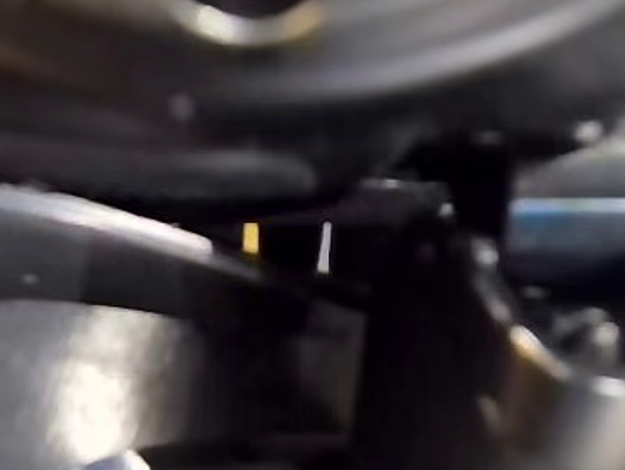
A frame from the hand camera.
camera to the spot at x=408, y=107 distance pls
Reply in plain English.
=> It's 0.052 m away.
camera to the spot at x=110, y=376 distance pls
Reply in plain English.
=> It's 0.072 m away.
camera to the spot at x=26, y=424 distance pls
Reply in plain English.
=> It's 0.069 m away.
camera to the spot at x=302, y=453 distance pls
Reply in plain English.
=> It's 0.080 m away.
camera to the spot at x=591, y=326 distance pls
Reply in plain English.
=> It's 0.050 m away.
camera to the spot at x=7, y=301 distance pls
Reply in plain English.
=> It's 0.066 m away.
